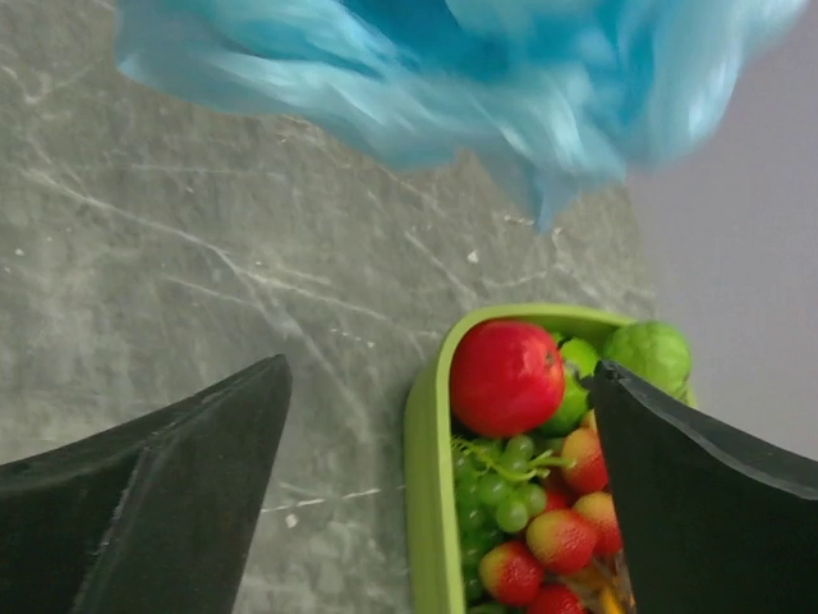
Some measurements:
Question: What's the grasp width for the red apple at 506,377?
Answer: About 7.1 centimeters

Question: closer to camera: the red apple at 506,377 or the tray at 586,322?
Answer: The red apple

